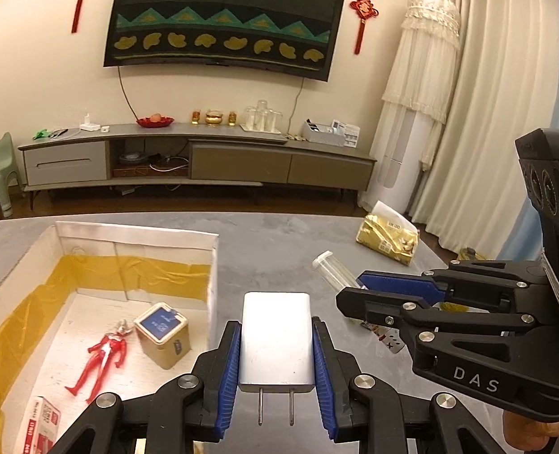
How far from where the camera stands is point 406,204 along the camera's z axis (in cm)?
190.7

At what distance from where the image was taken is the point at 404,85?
1.47m

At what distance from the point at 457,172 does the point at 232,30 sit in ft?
5.49

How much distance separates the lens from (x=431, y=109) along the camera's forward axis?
1.47 metres

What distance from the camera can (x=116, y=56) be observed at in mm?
1182

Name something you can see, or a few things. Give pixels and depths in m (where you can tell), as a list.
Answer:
- white plug adapter [277,342]: 0.102 m
- white box [213,268]: 0.252 m
- playing card [392,338]: 0.146 m
- small blue-topped tin [161,334]: 0.245 m
- red-and-white packet [40,433]

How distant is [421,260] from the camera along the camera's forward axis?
58.1cm

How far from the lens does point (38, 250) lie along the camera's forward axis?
0.23 metres

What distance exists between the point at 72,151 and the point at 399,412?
170.4 centimetres

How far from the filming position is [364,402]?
2.61 inches

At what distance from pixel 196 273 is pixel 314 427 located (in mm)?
223

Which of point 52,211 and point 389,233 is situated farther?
point 52,211

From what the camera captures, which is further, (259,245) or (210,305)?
(259,245)

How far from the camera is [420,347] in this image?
0.09 m

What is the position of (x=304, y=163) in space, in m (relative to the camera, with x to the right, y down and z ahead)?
(0.150, -0.375, 1.606)

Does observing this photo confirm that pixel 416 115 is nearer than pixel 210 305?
No

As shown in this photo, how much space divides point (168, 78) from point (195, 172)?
670 millimetres

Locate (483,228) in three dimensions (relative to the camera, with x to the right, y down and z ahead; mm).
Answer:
(1288, -30, 1396)
